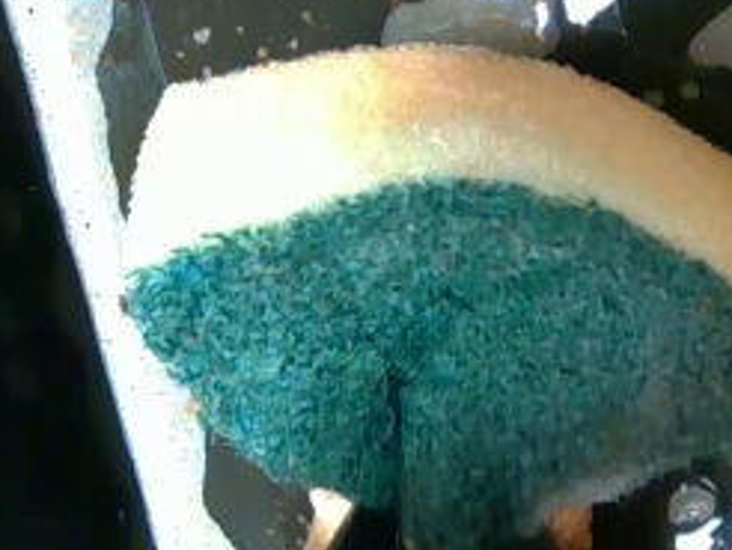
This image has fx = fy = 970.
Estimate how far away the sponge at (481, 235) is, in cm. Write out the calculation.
Physical size ~ 4.4 cm
Endpoints: (321, 486), (583, 78)
Apparent size = sqrt((583 - 321)**2 + (486 - 78)**2) = 485 px
Distance = focal length * physical size / apparent size = 970 * 4.4 / 485 = 8.8 cm
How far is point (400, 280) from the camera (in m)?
0.081
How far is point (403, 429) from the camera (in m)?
0.084
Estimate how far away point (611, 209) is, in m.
0.081
